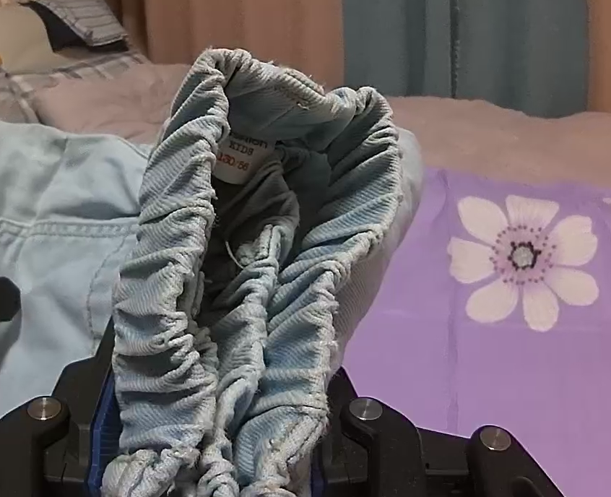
By my estimate, the point at (x=18, y=227) is 6.5 in from the camera.
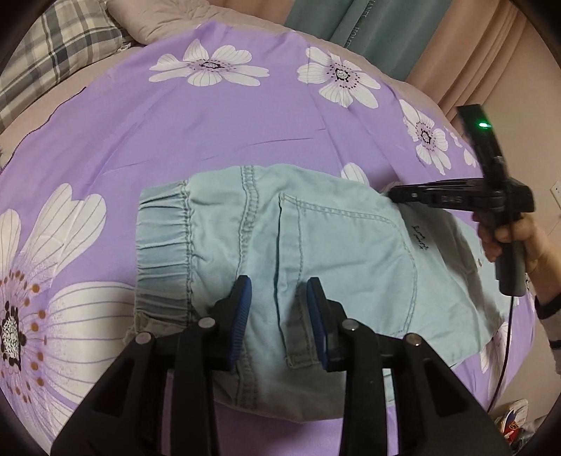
By my estimate, the point at (x=227, y=173) is 5.2 in from the camera.
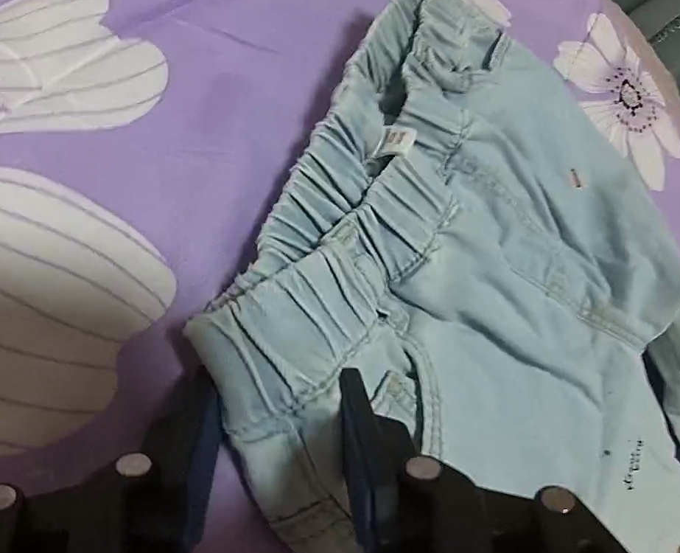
By my estimate, the point at (x=359, y=94) is 6.2 in from the camera.
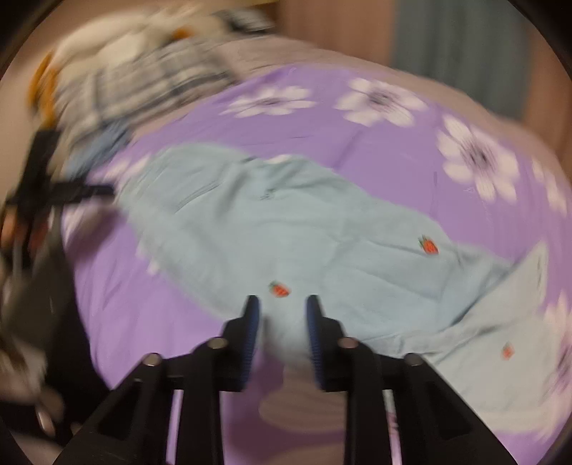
By my estimate, the point at (x=310, y=63) is 27.5 in from the camera.
